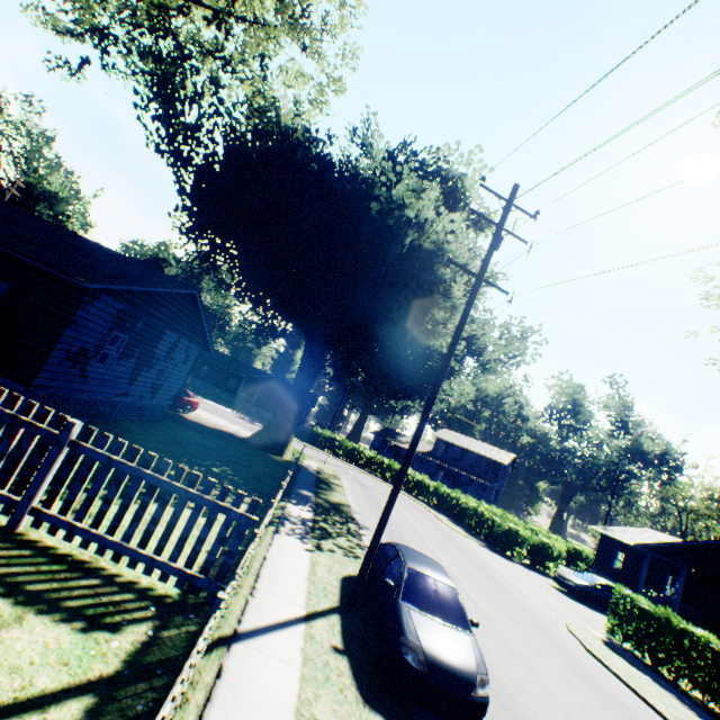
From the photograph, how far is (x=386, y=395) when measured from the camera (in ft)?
96.4

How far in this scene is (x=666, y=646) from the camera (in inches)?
546

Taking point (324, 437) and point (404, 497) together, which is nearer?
point (404, 497)

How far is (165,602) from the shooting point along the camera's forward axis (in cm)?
592

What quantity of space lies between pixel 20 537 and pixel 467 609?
12.0 meters

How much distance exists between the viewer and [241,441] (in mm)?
24500

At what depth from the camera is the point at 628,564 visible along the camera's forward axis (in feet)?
102

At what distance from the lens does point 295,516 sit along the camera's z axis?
42.8ft

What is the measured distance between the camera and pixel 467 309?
378 inches

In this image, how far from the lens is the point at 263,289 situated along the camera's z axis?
23250 millimetres

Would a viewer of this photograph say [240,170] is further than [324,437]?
No

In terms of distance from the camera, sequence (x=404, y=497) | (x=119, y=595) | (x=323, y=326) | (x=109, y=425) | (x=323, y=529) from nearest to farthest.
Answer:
(x=119, y=595)
(x=323, y=529)
(x=109, y=425)
(x=323, y=326)
(x=404, y=497)

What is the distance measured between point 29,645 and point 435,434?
54.3m

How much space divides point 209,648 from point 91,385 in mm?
11350

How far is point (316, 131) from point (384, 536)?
84.2 ft

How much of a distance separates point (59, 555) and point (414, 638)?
241 inches

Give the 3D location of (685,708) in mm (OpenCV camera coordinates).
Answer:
(10227, 10934, 11305)

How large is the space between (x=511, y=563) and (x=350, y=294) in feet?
67.8

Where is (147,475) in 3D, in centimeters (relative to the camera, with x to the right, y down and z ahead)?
(-376, 205, 639)

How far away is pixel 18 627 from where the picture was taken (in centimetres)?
438

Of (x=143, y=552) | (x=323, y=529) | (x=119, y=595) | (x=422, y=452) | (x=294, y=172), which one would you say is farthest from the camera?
(x=422, y=452)

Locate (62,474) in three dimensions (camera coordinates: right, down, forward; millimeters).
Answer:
(-5208, 1999, 6301)
